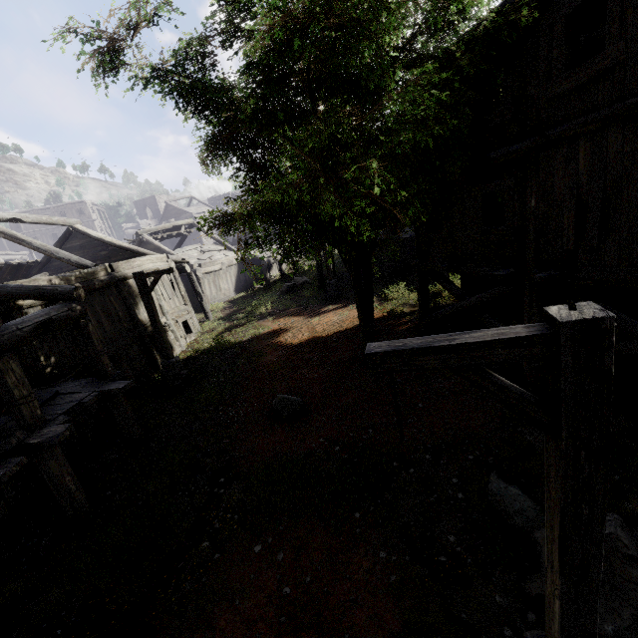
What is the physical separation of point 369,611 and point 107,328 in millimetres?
12402

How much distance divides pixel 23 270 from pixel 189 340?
949 centimetres

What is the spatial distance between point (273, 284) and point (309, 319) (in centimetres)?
1020

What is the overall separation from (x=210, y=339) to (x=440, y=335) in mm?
16641

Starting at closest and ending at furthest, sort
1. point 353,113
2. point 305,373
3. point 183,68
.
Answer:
point 353,113 → point 183,68 → point 305,373

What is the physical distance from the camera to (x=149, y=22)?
6711 mm

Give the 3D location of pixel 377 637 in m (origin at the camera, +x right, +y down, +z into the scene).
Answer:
(0.83, 4.53, 4.54)

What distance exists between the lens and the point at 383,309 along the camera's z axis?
16.5m

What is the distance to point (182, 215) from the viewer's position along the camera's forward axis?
4969 centimetres

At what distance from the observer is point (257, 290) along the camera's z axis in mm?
26344

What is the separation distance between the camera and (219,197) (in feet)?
252

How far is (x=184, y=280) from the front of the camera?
23.8 meters

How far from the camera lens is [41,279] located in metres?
10.2

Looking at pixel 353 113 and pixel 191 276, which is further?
pixel 191 276

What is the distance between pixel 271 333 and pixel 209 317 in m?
6.44

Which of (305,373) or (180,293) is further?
(180,293)

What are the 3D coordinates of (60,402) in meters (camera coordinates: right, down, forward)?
(-6.49, 2.09, 8.01)

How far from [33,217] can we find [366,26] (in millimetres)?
17919

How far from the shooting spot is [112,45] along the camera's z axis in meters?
6.83

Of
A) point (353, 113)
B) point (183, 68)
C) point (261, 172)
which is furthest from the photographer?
point (261, 172)

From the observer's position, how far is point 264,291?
84.1 ft

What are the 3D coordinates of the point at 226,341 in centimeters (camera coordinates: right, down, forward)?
(-480, 117, 1661)

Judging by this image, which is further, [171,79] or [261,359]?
[261,359]
